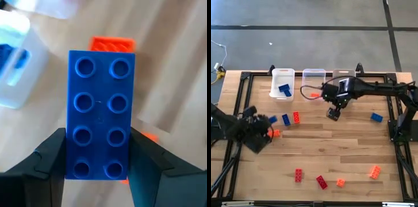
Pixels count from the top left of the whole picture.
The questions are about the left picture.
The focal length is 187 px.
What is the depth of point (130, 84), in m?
0.088
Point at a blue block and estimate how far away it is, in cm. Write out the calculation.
Pixel: (100, 109)
Edge pixels: (98, 180), (102, 51)
Apparent size = √((102 − 98)² + (180 − 51)²) = 129 px
Actual size ≈ 6.2 cm
Distance = focal length × actual size ÷ apparent size = 187 × 6.2 ÷ 129 = 9.0 cm
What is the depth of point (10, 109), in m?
0.333
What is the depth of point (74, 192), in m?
0.256
